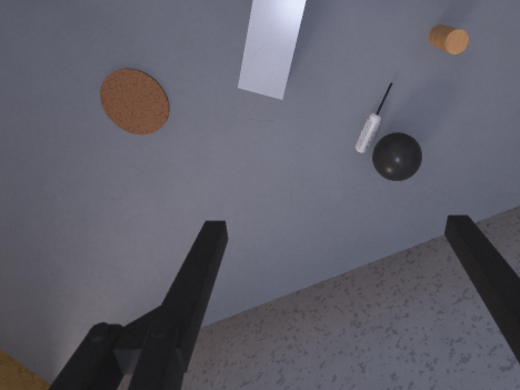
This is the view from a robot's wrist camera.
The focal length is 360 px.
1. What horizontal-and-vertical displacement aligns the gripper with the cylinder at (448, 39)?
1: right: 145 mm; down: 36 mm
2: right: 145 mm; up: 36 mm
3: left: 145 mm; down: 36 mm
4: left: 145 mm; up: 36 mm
2
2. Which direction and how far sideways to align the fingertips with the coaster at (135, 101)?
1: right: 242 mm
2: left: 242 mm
2
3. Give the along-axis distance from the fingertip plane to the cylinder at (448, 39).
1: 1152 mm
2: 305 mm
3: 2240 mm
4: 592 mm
2
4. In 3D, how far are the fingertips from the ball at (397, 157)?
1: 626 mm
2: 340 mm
2
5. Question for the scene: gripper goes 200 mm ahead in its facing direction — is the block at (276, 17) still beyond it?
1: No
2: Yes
2
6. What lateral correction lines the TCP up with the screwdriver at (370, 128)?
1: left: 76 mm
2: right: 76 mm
2
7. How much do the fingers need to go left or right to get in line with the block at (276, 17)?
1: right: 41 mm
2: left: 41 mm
2
